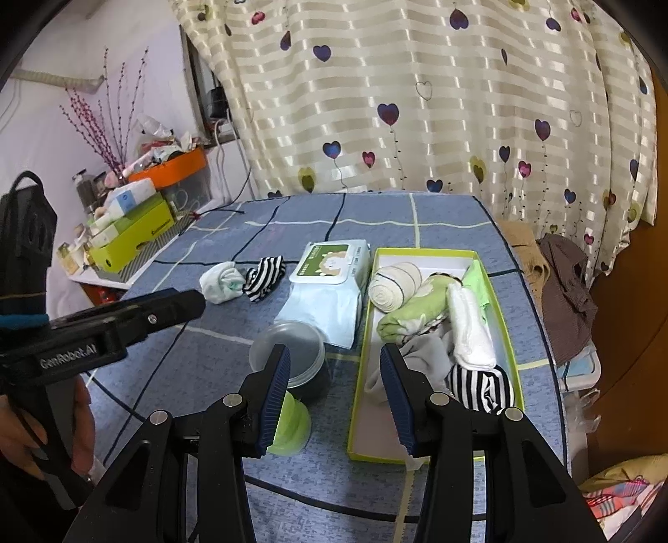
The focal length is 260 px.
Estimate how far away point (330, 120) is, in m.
0.558
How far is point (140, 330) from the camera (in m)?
0.105
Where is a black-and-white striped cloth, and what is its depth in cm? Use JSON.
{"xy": [263, 277], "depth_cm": 36.2}
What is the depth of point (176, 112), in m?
0.655
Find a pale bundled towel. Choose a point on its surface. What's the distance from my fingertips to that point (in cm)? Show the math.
Where the fingertips would meet: pixel (335, 354), depth ≈ 12.9 cm
Pale bundled towel: pixel (395, 283), depth ≈ 27.3 cm
Ahead = object depth - fingertip depth = 27.3 - 12.9 = 14.4 cm
Right of the fingertips ≈ 6.7 cm
Down from the fingertips ≈ -3.7 cm
Total distance = sqrt(ahead^2 + right^2 + down^2) = sqrt(14.4^2 + 6.7^2 + (-3.7)^2) = 16.3 cm
